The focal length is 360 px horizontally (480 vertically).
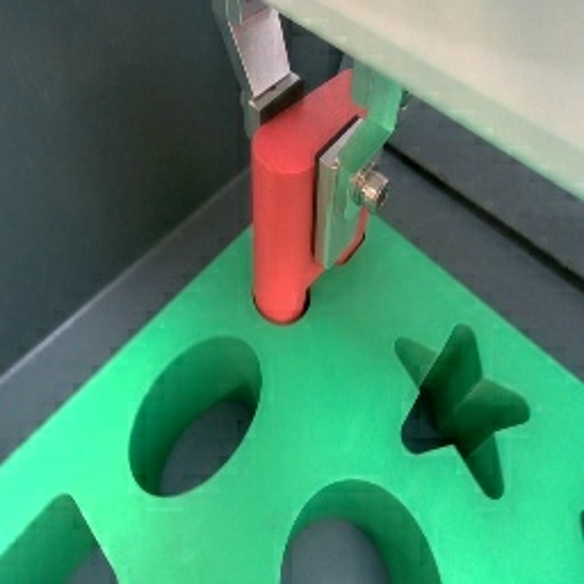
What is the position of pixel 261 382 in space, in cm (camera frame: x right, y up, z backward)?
(-1.0, -2.8, -14.8)

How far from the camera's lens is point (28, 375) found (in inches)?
7.41

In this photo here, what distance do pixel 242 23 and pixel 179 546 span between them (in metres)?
0.128

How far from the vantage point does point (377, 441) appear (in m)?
0.134

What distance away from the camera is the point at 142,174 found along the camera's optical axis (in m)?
0.218

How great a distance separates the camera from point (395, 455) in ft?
0.435

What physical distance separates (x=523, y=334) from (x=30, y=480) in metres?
0.256

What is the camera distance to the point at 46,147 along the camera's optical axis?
176mm

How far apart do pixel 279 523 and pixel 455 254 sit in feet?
0.642

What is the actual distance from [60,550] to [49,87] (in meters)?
0.154

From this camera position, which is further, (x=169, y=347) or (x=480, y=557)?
(x=169, y=347)

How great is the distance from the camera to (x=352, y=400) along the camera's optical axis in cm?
14.1

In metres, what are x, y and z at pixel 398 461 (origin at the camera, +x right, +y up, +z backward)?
(0.042, -0.047, -0.131)

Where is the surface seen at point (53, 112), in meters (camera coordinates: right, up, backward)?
(-0.114, 0.066, -0.174)

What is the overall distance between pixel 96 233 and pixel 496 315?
0.711ft

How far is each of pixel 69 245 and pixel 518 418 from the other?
235mm

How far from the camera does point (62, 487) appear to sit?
119mm

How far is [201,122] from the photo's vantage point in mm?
236

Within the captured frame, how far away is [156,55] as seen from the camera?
20.1 centimetres

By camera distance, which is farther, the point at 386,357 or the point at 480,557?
the point at 386,357

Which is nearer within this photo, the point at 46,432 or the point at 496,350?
the point at 46,432
